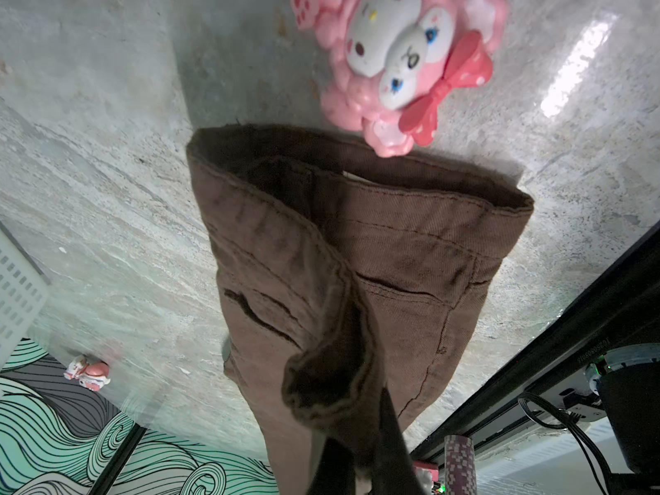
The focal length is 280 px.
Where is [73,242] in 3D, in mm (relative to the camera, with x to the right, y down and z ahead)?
(-246, -5, 301)

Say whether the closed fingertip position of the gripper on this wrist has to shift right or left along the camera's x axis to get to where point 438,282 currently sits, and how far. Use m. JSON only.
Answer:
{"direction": "right", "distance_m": 0.062}

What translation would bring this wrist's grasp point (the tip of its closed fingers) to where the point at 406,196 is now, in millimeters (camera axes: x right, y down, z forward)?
(33, -76, 55)

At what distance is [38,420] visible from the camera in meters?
0.655

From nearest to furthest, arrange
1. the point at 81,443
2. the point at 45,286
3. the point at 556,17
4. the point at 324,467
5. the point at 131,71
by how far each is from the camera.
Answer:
the point at 324,467 < the point at 556,17 < the point at 131,71 < the point at 45,286 < the point at 81,443

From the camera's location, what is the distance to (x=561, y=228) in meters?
0.146

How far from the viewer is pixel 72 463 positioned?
2.504ft

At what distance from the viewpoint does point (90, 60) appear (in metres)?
0.167

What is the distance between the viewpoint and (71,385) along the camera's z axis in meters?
0.699

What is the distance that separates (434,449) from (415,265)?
1.362 ft

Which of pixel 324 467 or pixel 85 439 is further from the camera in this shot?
pixel 85 439

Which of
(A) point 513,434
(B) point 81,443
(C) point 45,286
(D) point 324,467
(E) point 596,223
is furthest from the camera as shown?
(B) point 81,443

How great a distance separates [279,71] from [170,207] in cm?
14.1

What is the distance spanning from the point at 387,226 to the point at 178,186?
152 mm

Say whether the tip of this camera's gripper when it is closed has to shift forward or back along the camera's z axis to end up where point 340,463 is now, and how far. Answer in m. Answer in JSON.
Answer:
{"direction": "back", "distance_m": 0.029}

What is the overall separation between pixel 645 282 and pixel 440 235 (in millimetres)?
135

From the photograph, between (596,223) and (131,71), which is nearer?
(596,223)

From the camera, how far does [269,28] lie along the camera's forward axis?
0.129m

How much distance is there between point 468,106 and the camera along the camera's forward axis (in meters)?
0.123

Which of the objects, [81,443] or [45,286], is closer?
[45,286]

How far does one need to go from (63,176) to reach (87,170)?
2.9cm

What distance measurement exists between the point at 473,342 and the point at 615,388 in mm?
95

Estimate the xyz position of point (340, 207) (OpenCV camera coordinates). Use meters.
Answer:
(0.008, -0.022, 0.163)

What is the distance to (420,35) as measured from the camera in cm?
8.2

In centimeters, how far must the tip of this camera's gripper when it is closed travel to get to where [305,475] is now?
31.8

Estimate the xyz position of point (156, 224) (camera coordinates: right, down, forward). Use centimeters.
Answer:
(-14.1, -1.8, 24.7)

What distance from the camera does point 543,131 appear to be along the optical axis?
12.0 cm
